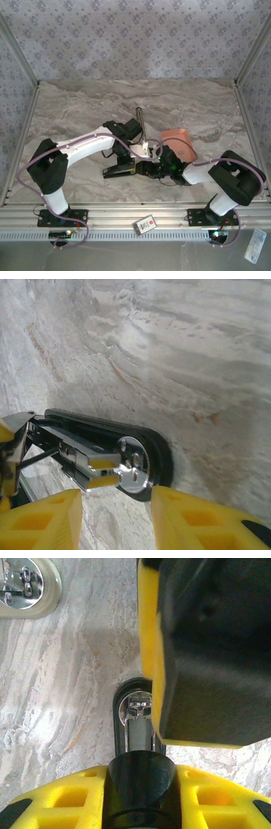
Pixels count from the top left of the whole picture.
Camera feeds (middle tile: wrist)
**Question:** how far ahead along the gripper direction is the chrome anvil at pixel x=131, y=463
**Answer:** 0.8 inches

**Question:** Checking alignment with the open metal magazine at pixel x=86, y=461: does the arm go left or right?
**Answer:** Left

**Question:** How far in front of the tool tip does the open metal magazine at pixel x=86, y=461 sit along the tool axis, ignoring sideways offset?
**Answer:** 0.8 inches

**Question:** What move in the plane perpendicular to the gripper's axis makes the tool tip face the chrome anvil at pixel x=131, y=463 head-on?
**Answer:** Right: 0.3 inches / up: 0.1 inches

